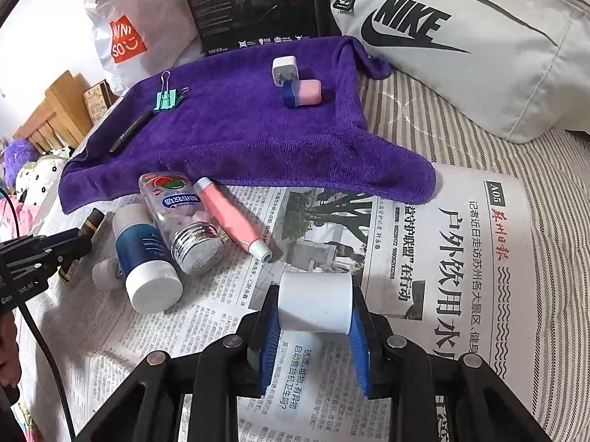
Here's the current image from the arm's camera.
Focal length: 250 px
If the white cylinder at [314, 302] were moved to exactly where the pink tube is, would it look bigger in the photo?
No
If the two were slid sideways, each keeping its distance from the camera, until they overlapped in the picture, which of the pink tube or the white cylinder at [314, 302] would be on top?
The white cylinder
